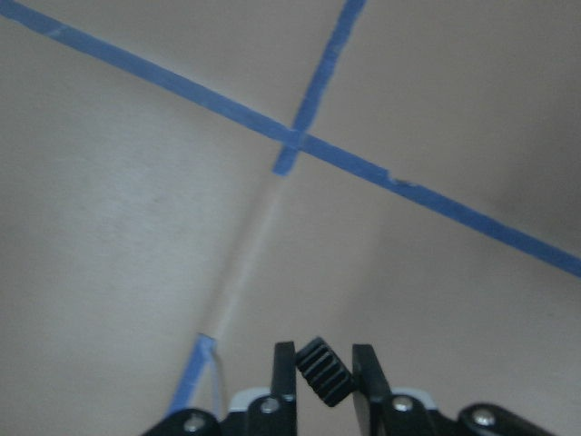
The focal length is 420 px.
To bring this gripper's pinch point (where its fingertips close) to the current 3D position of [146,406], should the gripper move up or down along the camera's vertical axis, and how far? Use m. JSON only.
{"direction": "down", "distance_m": 0.053}

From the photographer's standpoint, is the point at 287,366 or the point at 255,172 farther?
the point at 255,172

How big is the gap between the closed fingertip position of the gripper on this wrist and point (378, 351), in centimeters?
9.4

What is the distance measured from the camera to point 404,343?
244 mm

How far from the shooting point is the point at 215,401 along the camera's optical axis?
9.75 inches

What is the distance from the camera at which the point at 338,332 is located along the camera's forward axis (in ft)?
0.798

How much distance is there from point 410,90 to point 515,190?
0.081 m

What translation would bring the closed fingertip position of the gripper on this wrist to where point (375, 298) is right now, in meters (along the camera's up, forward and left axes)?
(0.012, 0.081, -0.036)

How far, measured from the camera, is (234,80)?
22.9 centimetres

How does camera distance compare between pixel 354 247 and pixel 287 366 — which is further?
pixel 354 247

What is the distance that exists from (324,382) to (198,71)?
173 millimetres

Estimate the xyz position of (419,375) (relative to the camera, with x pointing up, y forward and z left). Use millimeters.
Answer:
(-92, 246, -74)

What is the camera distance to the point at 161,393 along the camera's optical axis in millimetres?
247

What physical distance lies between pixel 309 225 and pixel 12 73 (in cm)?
18.3

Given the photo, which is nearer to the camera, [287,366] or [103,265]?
[287,366]

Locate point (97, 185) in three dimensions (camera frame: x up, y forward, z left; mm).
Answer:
(18, 235, 108)

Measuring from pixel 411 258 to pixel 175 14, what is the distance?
18.5 cm

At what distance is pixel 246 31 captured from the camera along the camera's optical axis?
22.6cm

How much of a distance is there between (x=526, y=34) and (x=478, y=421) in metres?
0.209

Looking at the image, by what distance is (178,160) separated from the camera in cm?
23.3

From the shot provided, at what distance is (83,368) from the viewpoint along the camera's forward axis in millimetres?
246

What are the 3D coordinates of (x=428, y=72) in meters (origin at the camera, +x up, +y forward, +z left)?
(0.079, 0.228, -0.074)

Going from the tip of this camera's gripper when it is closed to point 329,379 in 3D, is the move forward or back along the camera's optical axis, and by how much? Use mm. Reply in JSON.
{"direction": "back", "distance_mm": 25}

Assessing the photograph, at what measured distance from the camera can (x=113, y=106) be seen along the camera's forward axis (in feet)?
0.756
